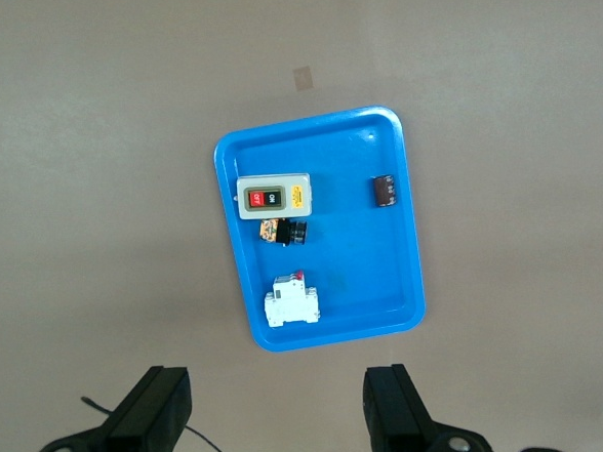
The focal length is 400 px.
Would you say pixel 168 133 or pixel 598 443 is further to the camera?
pixel 598 443

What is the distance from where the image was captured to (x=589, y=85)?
0.559 meters

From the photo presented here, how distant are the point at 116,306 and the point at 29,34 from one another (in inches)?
16.15

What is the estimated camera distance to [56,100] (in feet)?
1.880

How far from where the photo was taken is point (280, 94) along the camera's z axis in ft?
1.862

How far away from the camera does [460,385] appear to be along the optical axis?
641 mm

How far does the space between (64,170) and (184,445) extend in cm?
48.9

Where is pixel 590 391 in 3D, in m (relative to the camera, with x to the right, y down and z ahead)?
(0.476, 0.272, 0.640)

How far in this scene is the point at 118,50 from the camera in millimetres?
560

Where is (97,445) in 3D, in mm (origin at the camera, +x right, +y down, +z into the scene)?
(-69, 75, 133)

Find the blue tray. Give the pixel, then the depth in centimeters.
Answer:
(382, 263), 60.7 centimeters

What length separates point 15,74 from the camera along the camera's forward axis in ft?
1.862

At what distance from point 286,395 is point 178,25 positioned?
1.915 feet

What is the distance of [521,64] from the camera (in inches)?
21.87

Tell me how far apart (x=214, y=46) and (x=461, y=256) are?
473mm

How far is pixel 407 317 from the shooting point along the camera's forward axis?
1.953 feet

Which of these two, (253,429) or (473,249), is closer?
(473,249)
